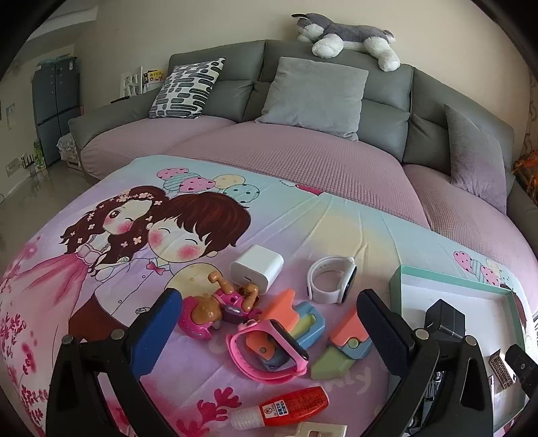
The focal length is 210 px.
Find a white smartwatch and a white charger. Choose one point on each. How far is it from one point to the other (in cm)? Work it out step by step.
White smartwatch: pixel (344, 264), depth: about 21.6 cm
White charger: pixel (258, 266), depth: about 19.6 cm
Offset across the image: about 9.4 cm
Depth offset = 21.6 - 19.6 = 2.0 cm
Straight-line distance = sqrt(offset across the image^2 + depth offset^2) = sqrt(9.4^2 + 2.0^2) = 9.6 cm
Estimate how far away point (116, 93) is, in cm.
124.1
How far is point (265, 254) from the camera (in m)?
0.216
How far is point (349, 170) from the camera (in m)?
0.474
